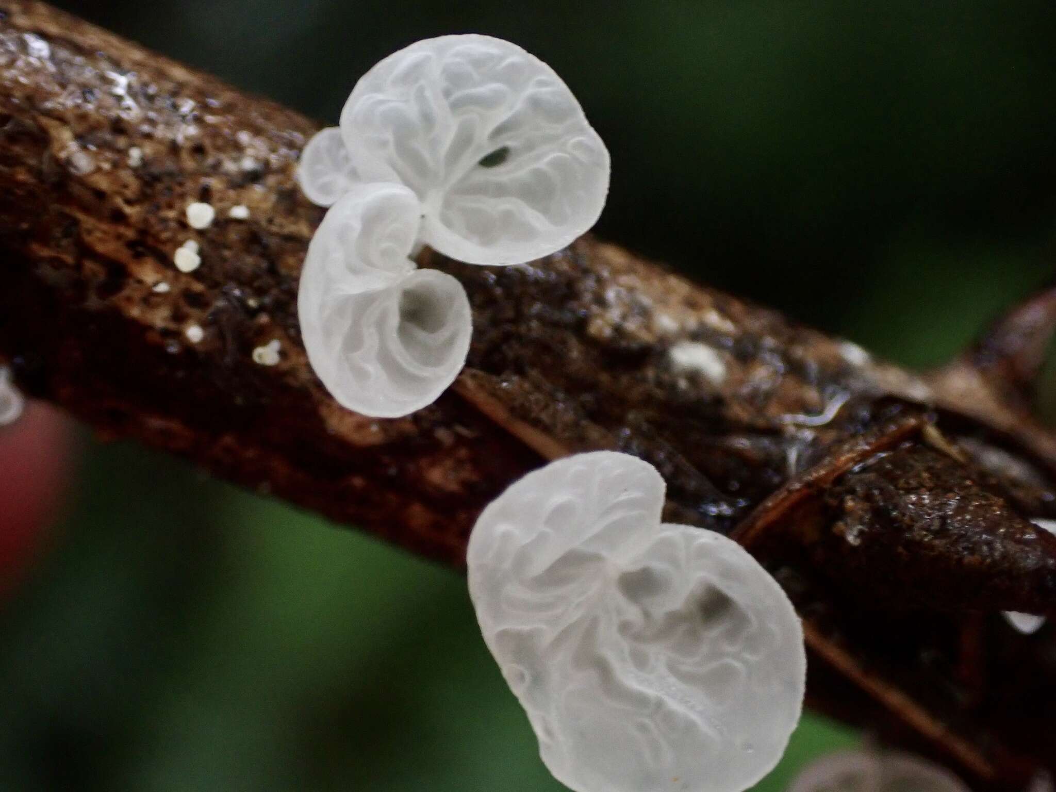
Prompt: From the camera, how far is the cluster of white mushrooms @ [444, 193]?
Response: The camera is 4.2 cm from the cluster of white mushrooms @ [444, 193].

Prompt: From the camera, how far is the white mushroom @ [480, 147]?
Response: The camera is 4.2 cm from the white mushroom @ [480, 147].

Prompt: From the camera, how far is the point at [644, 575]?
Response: The camera is 4.1 cm from the point at [644, 575].

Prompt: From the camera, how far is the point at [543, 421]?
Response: The camera is 4.4 cm from the point at [543, 421].

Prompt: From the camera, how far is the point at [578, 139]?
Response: The camera is 4.1 cm from the point at [578, 139].

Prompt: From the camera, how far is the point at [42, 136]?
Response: The camera is 4.2 cm from the point at [42, 136].

